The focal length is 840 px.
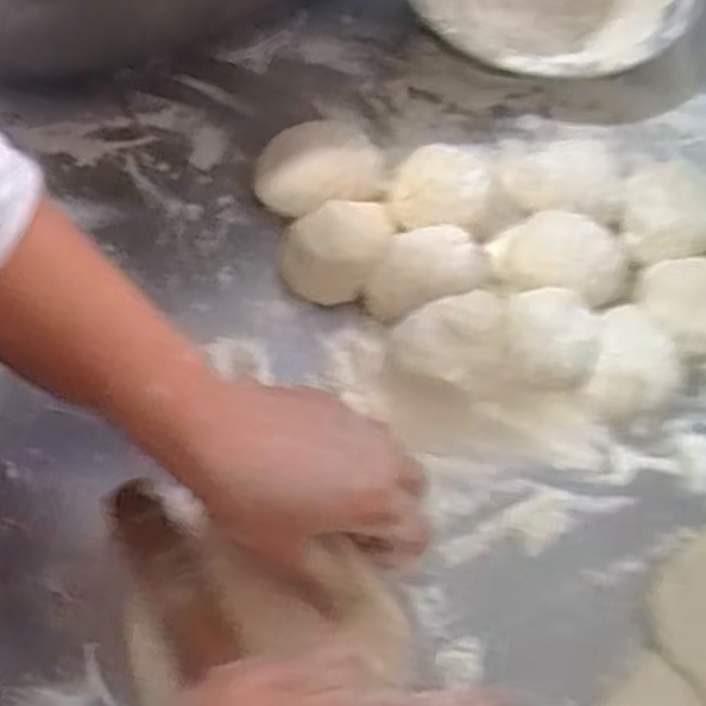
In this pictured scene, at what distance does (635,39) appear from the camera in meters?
0.477

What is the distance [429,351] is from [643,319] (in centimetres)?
11.2

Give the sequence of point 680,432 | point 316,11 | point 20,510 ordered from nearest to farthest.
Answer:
point 20,510 → point 680,432 → point 316,11

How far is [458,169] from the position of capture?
45.4 centimetres

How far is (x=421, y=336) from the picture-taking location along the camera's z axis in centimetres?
42.2

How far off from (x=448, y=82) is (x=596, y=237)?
138 mm

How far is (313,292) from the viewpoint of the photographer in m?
0.448

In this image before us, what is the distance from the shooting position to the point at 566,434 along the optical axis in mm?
440

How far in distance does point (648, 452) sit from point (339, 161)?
21.7 centimetres

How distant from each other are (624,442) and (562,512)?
1.95 inches

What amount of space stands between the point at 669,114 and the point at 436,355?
22.2 cm

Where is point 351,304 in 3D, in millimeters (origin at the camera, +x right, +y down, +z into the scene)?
(-2, -26, 452)

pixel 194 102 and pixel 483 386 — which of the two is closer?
pixel 483 386

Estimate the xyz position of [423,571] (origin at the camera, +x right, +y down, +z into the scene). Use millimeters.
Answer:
(32, 104, 415)

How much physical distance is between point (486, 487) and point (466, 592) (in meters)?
0.052

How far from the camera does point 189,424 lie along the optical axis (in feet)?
1.033

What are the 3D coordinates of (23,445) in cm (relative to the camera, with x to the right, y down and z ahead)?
(-16.7, 4.7, 41.1)

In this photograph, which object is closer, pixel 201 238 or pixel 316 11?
pixel 201 238

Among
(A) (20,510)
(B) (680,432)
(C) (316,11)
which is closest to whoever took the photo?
(A) (20,510)

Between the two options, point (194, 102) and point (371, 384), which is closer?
point (371, 384)

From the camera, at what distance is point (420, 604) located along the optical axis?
41.0 centimetres

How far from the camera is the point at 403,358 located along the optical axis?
42.1cm

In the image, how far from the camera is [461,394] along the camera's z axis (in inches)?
16.88
